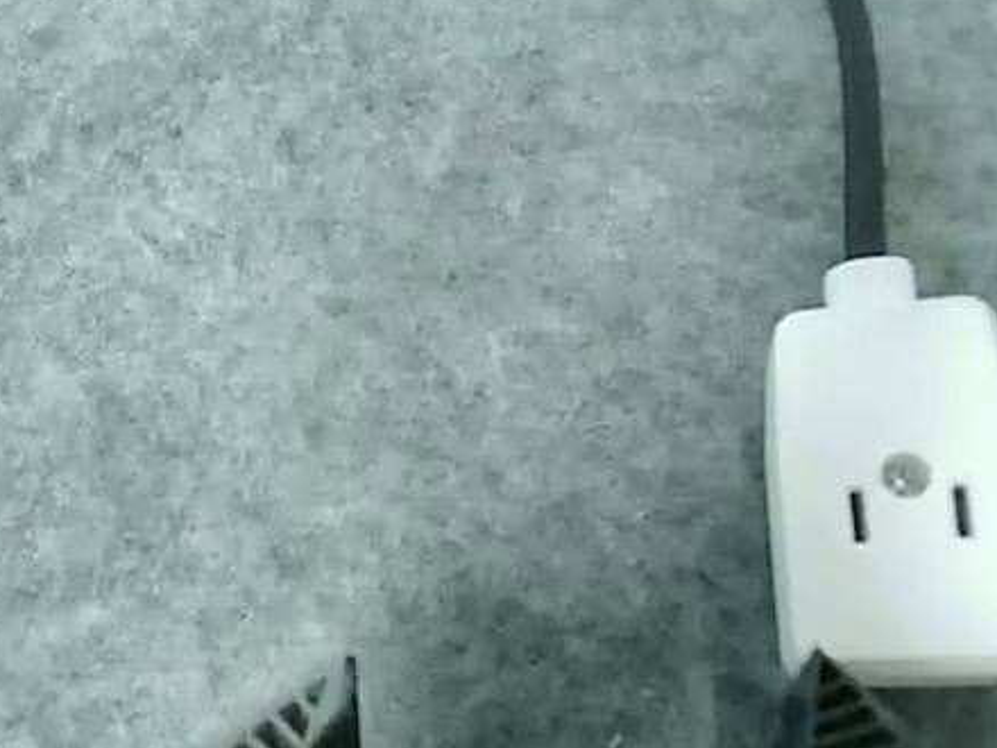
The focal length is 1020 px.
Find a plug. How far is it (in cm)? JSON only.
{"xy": [909, 556], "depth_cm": 12.1}
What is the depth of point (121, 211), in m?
0.174
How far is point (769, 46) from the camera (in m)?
0.161
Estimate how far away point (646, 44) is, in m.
0.164
